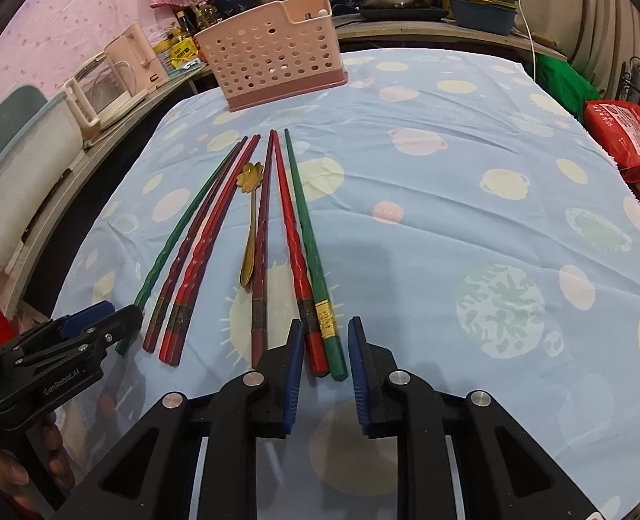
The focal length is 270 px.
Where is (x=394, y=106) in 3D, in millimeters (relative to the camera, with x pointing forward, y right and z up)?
(239, 76, 160)

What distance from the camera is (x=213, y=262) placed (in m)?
0.18

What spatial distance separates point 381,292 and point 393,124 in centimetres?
16.9

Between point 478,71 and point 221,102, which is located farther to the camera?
point 221,102

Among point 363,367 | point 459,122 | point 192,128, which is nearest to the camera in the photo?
point 363,367

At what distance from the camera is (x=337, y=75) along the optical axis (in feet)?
0.99

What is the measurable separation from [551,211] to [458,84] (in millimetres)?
226

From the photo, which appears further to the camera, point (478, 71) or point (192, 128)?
point (192, 128)

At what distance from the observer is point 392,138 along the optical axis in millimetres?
205

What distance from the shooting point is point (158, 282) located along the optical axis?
18.2cm

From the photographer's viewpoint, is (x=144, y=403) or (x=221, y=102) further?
(x=221, y=102)

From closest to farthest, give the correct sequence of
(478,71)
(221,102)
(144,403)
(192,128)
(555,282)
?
(555,282), (144,403), (478,71), (192,128), (221,102)

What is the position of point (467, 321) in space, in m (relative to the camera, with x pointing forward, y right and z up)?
(0.113, 0.071, -0.030)

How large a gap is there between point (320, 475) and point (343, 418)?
30mm

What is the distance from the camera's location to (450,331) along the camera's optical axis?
0.11 metres

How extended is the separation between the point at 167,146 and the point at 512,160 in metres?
0.46

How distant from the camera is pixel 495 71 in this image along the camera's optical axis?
27.3cm

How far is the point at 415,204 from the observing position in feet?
0.53

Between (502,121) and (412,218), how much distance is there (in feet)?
0.55

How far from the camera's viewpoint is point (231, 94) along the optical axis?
331 millimetres

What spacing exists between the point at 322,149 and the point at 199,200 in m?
0.12

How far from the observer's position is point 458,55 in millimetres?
334

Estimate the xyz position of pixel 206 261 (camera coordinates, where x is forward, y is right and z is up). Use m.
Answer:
(0.177, -0.080, -0.001)
